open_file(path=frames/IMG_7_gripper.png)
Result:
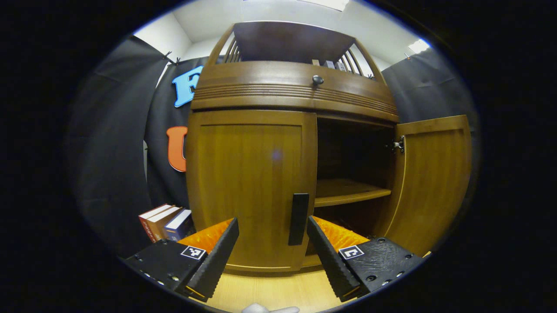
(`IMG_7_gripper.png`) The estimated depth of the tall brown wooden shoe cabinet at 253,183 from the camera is 25cm.
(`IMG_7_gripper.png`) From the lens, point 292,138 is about 26cm away.
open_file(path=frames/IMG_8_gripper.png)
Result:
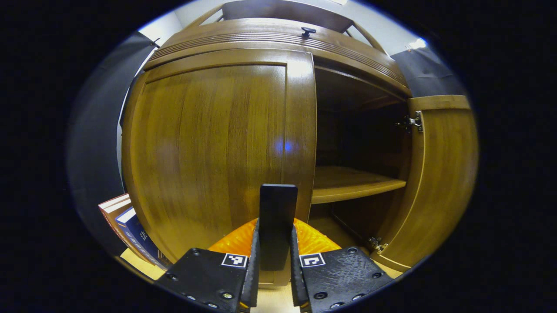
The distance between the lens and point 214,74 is 12cm.
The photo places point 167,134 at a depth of 13cm.
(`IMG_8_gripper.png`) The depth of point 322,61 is 14cm.
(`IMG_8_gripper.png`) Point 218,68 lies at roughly 12cm from the camera.
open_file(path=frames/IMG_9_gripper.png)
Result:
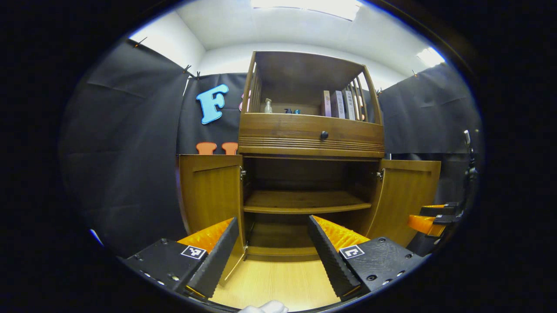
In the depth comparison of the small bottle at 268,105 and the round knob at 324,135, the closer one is the round knob.
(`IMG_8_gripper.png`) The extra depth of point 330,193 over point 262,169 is 4cm.
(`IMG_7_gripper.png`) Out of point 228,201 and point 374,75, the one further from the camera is point 374,75.
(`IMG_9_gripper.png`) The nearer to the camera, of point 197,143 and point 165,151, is point 165,151.
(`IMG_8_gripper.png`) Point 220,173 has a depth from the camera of 14cm.
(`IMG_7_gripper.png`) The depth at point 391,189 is 28cm.
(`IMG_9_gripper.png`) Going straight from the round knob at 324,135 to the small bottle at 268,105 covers 44cm.
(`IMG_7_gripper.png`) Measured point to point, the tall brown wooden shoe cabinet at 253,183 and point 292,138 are 12cm apart.
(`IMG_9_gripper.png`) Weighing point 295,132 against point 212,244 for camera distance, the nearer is point 212,244.
